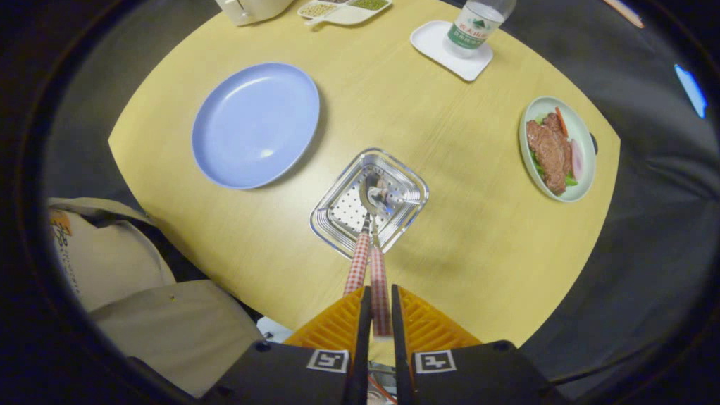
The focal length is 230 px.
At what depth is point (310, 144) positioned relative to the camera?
12.20 inches

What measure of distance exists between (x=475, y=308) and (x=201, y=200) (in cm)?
50.3

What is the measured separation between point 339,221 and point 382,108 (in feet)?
0.629

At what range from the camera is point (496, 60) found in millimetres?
290

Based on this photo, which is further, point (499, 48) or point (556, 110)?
point (499, 48)

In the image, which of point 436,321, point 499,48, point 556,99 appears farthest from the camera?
point 499,48

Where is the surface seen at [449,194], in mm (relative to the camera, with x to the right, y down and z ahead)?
(125, -14, 305)

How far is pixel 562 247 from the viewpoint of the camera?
297mm

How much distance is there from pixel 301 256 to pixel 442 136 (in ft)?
0.931

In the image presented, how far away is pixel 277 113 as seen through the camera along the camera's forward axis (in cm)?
30.1

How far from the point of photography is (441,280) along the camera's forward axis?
1.026ft

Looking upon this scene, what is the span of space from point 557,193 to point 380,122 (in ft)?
1.037

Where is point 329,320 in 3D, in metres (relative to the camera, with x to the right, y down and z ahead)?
(-0.017, 0.067, 0.100)

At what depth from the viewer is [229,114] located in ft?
0.992

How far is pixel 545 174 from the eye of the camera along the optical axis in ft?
0.892

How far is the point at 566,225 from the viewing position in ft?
0.967

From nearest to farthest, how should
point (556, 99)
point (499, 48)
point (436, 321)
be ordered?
point (436, 321) → point (556, 99) → point (499, 48)

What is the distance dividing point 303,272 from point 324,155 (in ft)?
0.643

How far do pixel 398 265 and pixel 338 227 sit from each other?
4.15 inches

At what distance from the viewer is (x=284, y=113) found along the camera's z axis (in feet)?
0.987

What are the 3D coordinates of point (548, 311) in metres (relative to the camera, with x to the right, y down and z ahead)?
(0.383, 0.272, 0.307)

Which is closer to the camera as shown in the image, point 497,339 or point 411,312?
point 411,312
